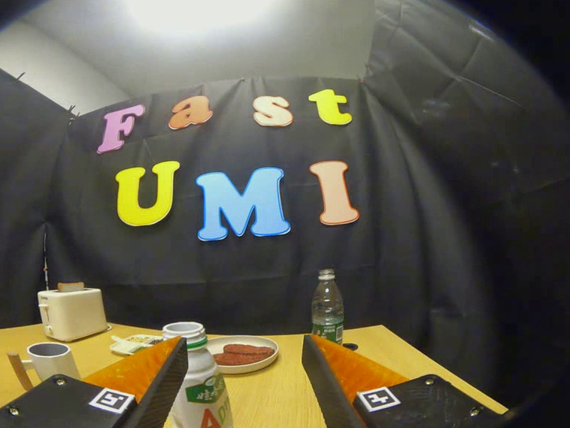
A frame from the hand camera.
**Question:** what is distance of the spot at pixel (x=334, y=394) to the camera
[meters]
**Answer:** 0.075m

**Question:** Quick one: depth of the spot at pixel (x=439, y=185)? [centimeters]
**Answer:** 77.1cm

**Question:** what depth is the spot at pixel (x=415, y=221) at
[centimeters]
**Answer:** 83.5cm

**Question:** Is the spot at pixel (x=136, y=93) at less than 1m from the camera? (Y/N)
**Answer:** N

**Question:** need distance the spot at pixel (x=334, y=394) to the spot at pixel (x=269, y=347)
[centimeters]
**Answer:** 49.9cm

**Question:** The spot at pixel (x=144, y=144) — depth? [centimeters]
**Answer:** 108.6cm

